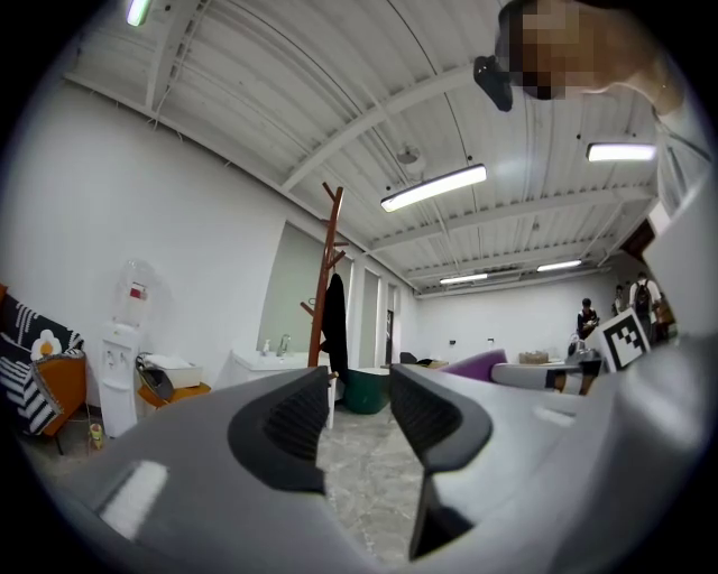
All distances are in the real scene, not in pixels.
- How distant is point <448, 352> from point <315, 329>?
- It's about 485.7 centimetres.
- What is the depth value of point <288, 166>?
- It's roughly 165.2 centimetres from the lens.
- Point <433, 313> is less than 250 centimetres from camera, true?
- No
